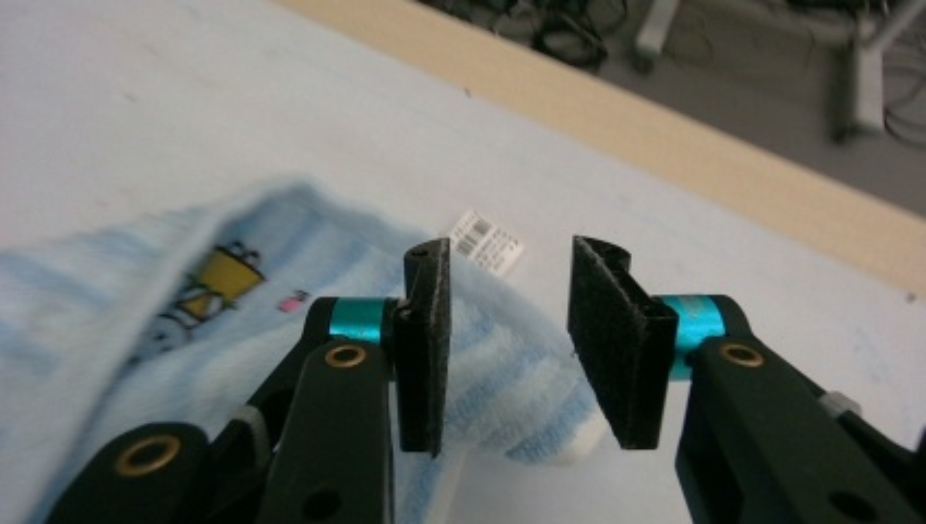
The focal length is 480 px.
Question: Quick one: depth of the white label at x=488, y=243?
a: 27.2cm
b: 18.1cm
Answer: b

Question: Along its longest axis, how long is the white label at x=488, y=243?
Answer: 2.7cm

